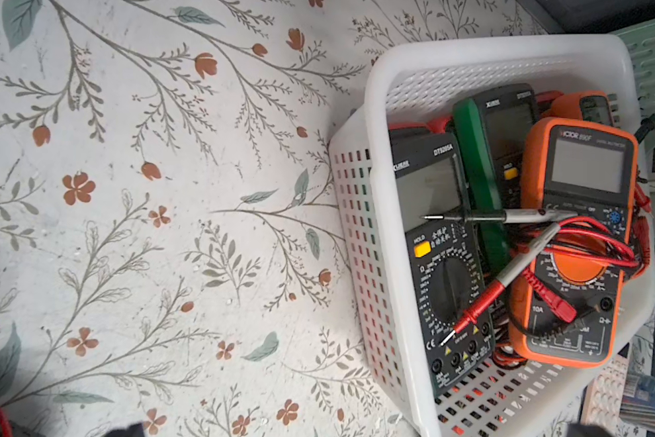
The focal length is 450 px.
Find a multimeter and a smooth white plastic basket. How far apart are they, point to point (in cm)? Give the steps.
Multimeter: pixel (427, 179), depth ≈ 31.6 cm
Smooth white plastic basket: pixel (497, 408), depth ≈ 32.0 cm
Offset in the image plane ≈ 16.2 cm
Depth offset = 32.0 - 31.6 = 0.4 cm
Straight-line distance = √(offset in the image plane² + depth offset²) = √(16.2² + 0.4²) = 16.2 cm
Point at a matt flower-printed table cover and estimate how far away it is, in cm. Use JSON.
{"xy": [56, 17], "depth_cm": 24.2}
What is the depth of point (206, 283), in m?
0.287
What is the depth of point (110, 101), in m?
0.257
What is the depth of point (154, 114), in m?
0.271
